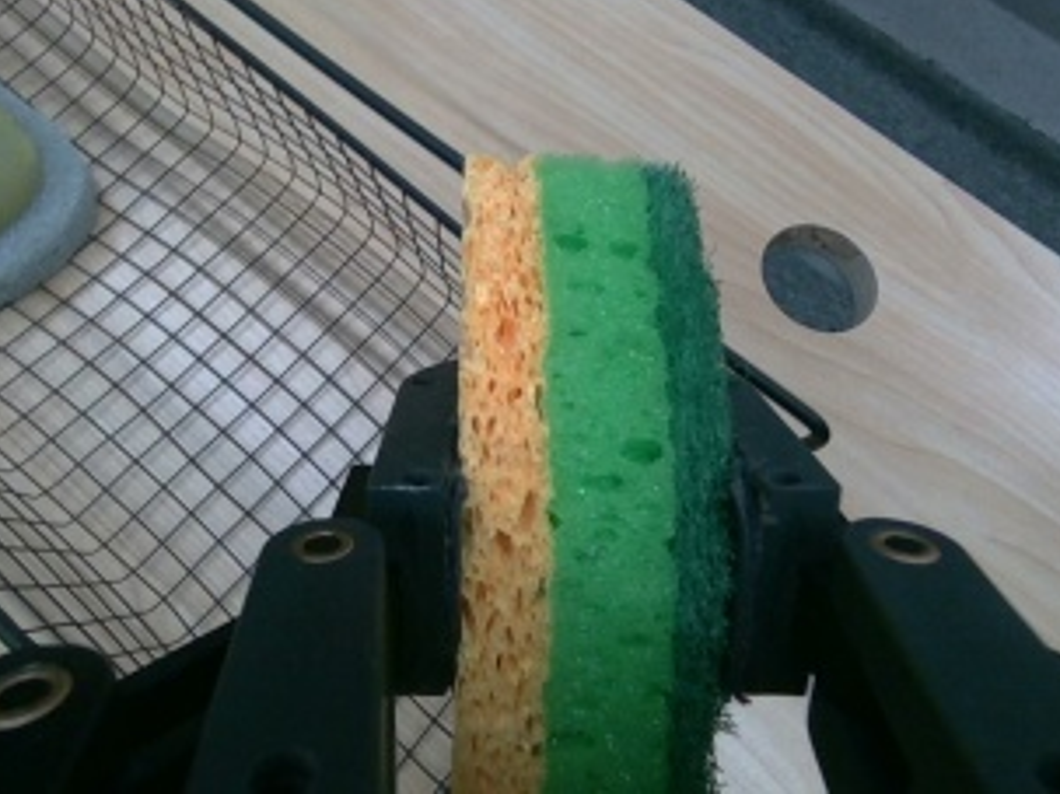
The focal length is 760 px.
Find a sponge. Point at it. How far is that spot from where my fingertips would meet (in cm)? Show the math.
Where the fingertips would meet: at (565, 432), depth ≈ 11.2 cm
Sponge: at (592, 348), depth ≈ 8.2 cm
Ahead = object depth - fingertip depth = 8.2 - 11.2 = -3.0 cm
Right of the fingertips ≈ 0.1 cm
Down from the fingertips ≈ -1.1 cm
Total distance = √(ahead² + right² + down²) = √((-3.0)² + 0.1² + (-1.1)²) = 3.2 cm
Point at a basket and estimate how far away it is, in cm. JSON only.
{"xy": [82, 435], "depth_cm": 25.4}
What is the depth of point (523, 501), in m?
0.08
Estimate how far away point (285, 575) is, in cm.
6.8
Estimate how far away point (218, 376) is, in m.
0.27
